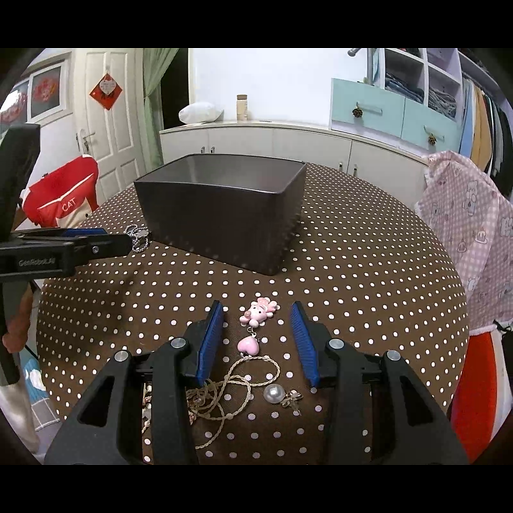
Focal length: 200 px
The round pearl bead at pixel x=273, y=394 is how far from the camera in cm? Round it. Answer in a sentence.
From the lens, the round pearl bead at pixel x=273, y=394 is about 8 centimeters away.
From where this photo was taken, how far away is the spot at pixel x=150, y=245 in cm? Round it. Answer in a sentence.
Looking through the camera, the spot at pixel x=150, y=245 is about 18 centimeters away.
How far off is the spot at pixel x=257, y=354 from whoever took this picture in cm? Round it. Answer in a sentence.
Along the camera's viewing axis, the spot at pixel x=257, y=354 is 11 centimeters out.
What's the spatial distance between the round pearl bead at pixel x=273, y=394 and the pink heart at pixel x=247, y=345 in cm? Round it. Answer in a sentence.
Between the round pearl bead at pixel x=273, y=394 and the pink heart at pixel x=247, y=345, the distance is 3 centimeters.
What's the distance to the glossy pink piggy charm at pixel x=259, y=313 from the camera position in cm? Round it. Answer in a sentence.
Measured from the camera, the glossy pink piggy charm at pixel x=259, y=313 is 12 centimeters away.
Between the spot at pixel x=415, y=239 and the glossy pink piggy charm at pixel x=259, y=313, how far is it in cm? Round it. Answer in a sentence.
The distance from the glossy pink piggy charm at pixel x=259, y=313 to the spot at pixel x=415, y=239 is 22 centimeters.
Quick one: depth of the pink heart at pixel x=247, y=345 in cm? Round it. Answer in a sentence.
In camera coordinates, the pink heart at pixel x=247, y=345 has a depth of 10 centimeters.
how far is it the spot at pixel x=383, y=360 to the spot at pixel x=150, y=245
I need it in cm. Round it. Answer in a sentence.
The spot at pixel x=383, y=360 and the spot at pixel x=150, y=245 are 21 centimeters apart.
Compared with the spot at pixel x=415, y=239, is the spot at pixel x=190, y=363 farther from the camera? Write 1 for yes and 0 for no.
0
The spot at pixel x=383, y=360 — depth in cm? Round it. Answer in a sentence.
The spot at pixel x=383, y=360 is at a depth of 6 centimeters.
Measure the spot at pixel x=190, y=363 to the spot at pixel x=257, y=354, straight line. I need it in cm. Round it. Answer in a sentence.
From the spot at pixel x=190, y=363 to the spot at pixel x=257, y=354 it is 5 centimeters.
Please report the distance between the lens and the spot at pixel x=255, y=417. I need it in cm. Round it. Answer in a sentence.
The range from the camera to the spot at pixel x=255, y=417 is 8 centimeters.
